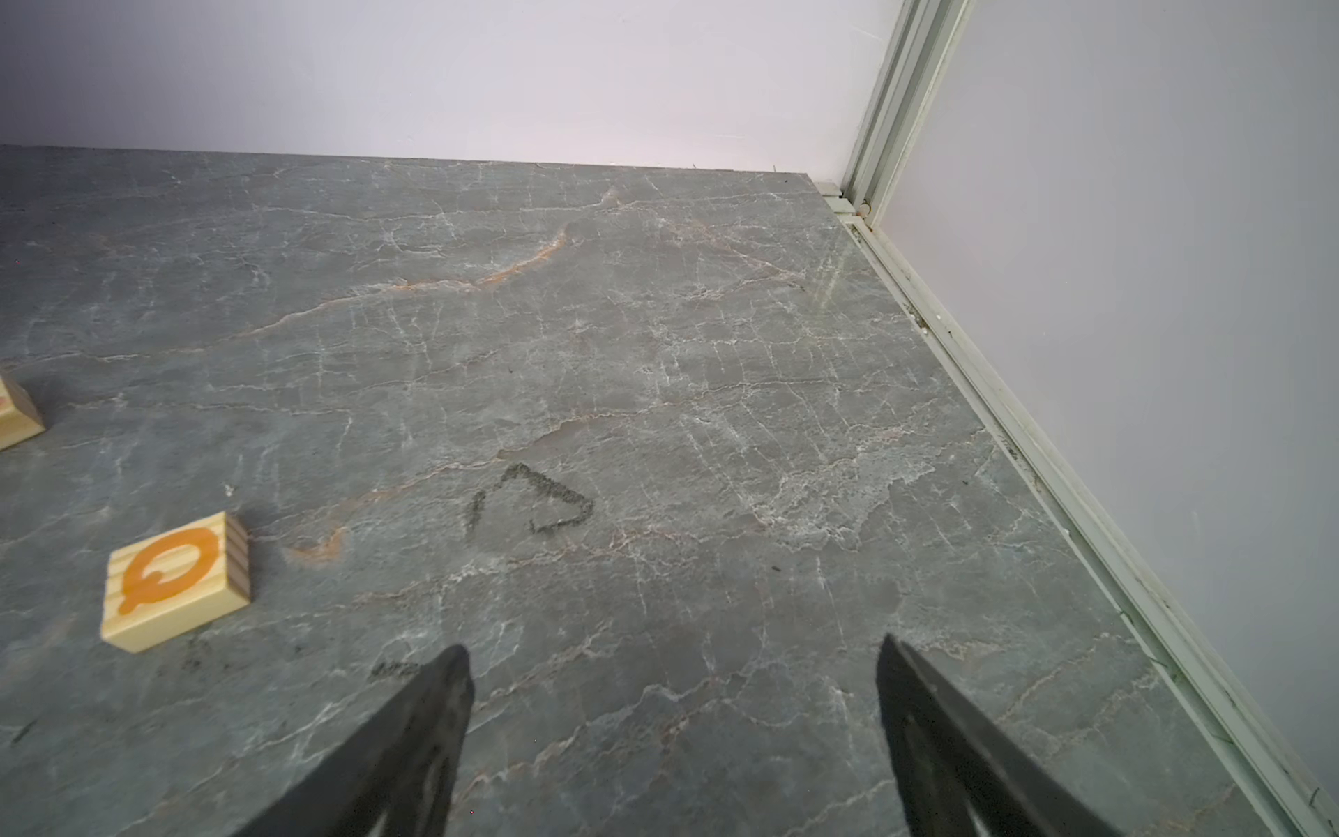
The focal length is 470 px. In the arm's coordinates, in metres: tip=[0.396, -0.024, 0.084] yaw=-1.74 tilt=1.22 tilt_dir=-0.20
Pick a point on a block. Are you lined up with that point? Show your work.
Block: pixel (178, 579)
Spot straight below the gripper: (656, 749)
Gap right in the image ≈ -0.154 m
Gap up in the image ≈ 0.037 m
Image right, in the arm's axes = (cos(yaw), sin(yaw)) = (cos(-1.74), sin(-1.74)) = (-0.168, -0.986)
Image up, in the arm's axes = (-sin(yaw), cos(yaw)) = (0.986, -0.168)
Move = gap right × image right + gap up × image up = -0.154 × (-0.168, -0.986) + 0.037 × (0.986, -0.168) = (0.062, 0.146) m
Goal = tip + move = (0.396, -0.024) + (0.062, 0.146) = (0.458, 0.122) m
Distance to move = √(0.062² + 0.146²) = 0.159 m
Lined up (within 0.02 m)? 0.159 ≥ 0.02, so no
